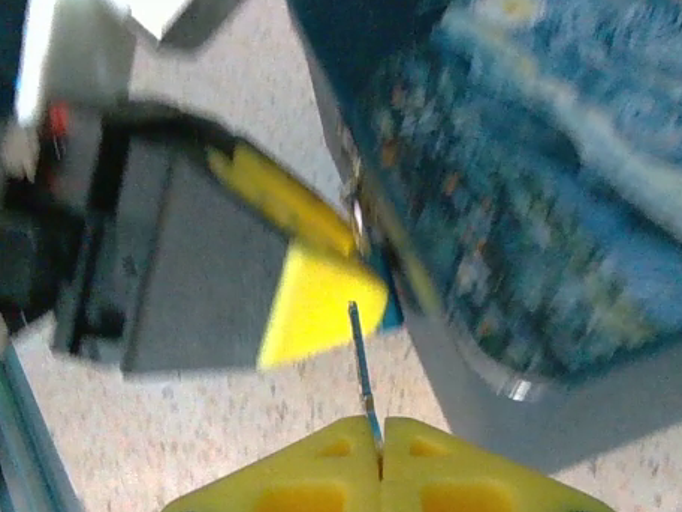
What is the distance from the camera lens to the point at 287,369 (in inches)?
10.86

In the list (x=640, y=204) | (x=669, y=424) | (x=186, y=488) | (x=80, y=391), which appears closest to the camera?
(x=640, y=204)

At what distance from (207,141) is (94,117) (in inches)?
1.96

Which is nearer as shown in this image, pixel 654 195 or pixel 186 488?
pixel 654 195

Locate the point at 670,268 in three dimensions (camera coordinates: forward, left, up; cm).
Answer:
(12.2, -7.1, -0.3)

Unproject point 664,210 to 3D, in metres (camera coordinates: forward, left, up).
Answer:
(0.130, -0.074, 0.010)

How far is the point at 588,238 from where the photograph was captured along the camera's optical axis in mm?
129

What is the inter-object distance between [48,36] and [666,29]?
0.165m

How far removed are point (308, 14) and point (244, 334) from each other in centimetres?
10.9

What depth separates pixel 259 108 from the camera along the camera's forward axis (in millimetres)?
374

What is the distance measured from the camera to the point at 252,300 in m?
0.146

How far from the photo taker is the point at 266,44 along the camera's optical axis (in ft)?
1.319

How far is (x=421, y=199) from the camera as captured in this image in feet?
0.469

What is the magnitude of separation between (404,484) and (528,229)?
3.11 inches

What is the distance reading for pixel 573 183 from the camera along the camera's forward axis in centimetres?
13.8

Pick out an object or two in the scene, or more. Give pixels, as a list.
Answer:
- key (362,369)

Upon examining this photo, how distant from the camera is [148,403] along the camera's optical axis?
0.311 metres
